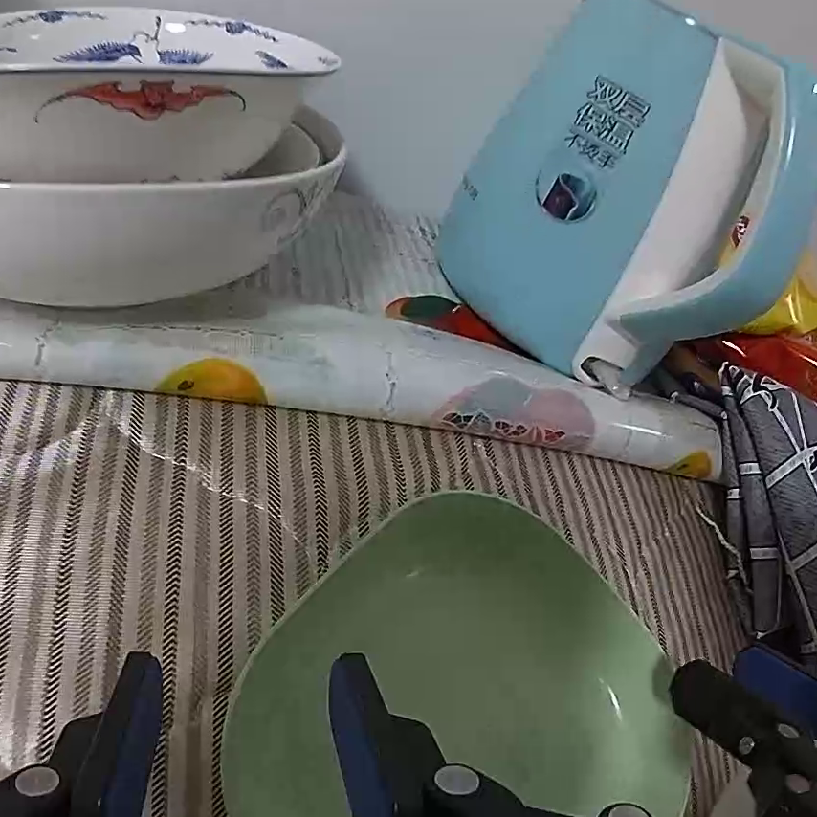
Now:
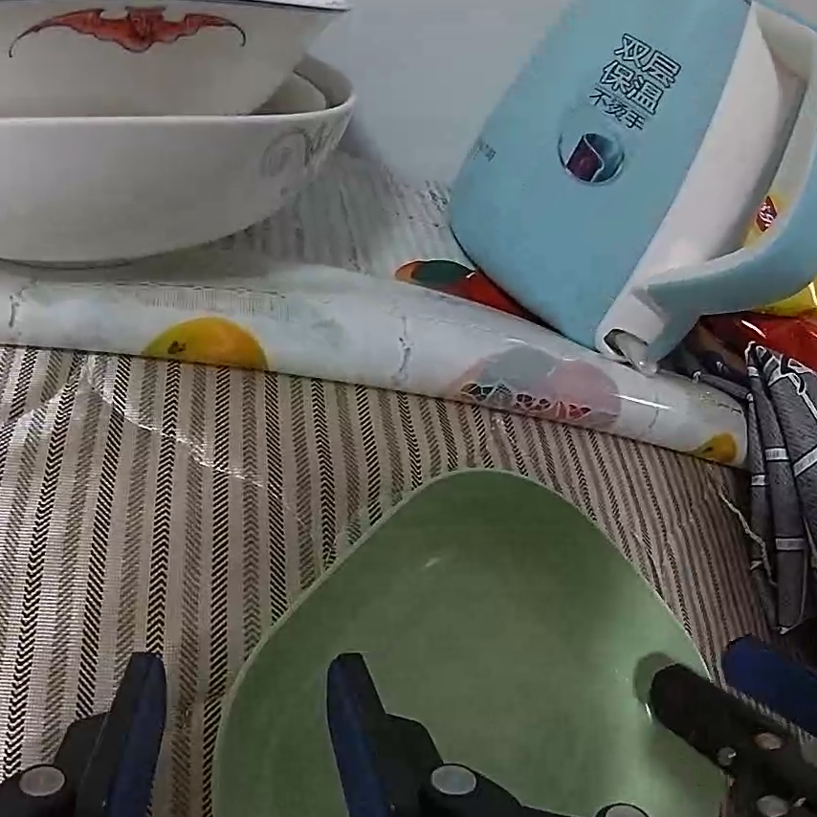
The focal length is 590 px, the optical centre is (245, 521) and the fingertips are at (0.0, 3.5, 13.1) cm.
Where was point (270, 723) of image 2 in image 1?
[274, 718]
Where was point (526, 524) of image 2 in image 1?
[505, 542]
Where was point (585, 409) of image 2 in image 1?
[560, 433]
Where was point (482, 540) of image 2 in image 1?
[465, 556]
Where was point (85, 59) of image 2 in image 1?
[103, 125]
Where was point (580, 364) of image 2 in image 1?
[556, 392]
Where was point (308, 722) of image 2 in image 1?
[311, 718]
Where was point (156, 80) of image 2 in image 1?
[165, 143]
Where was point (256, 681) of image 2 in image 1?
[259, 679]
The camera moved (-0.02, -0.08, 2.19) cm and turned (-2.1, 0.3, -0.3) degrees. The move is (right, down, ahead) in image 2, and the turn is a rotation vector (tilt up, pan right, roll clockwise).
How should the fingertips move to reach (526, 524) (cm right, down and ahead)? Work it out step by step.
Same point in image 1: (505, 542)
Lens distortion: too large to triangulate
Estimated depth ≈ 15.6 cm
Right of the camera ≈ 8.1 cm
Down from the camera ≈ 0.1 cm
Offset = (right, down, depth) − fingertips = (8.1, 0.1, 15.6) − (0.0, 3.5, 13.1) = (8.1, -3.4, 2.5) cm
Is that point where the fingertips would close? no
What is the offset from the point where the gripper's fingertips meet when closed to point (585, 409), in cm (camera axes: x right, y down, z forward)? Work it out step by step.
Same point in image 1: (560, 433)
Lens distortion: too large to triangulate
Estimated depth ≈ 19.8 cm
Right of the camera ≈ 13.1 cm
Down from the camera ≈ -4.3 cm
Offset = (right, down, depth) − fingertips = (13.1, -4.3, 19.8) − (0.0, 3.5, 13.1) = (13.1, -7.8, 6.7) cm
Is that point where the fingertips would close? no
